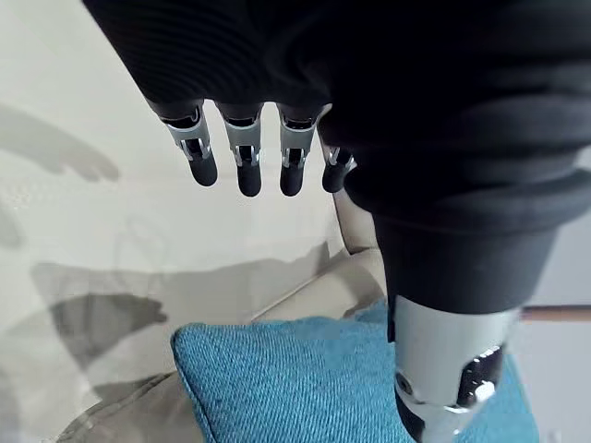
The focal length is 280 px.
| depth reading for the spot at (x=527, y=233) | 5.1 cm |
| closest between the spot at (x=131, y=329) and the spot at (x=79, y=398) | the spot at (x=79, y=398) |
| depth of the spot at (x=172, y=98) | 9.1 cm |
